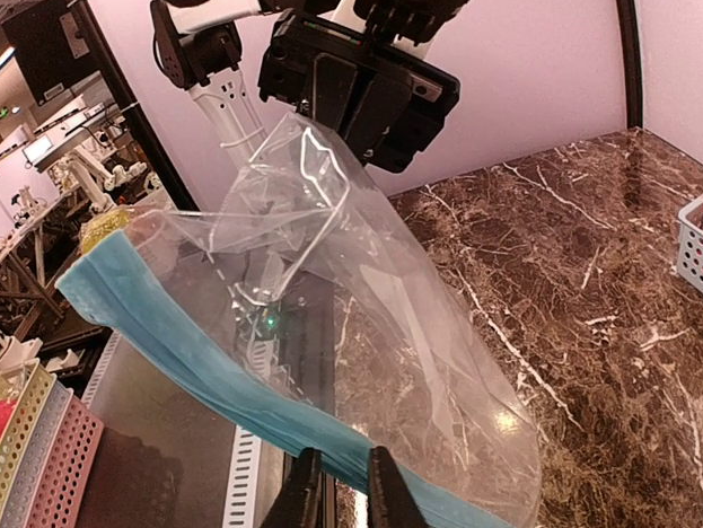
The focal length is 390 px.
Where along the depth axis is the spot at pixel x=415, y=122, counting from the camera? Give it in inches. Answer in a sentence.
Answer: I'd estimate 7.7 in.
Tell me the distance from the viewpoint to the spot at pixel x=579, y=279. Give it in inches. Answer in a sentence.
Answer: That's 16.8 in.
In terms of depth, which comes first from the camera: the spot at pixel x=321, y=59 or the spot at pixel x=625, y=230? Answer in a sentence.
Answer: That would be the spot at pixel x=321, y=59.
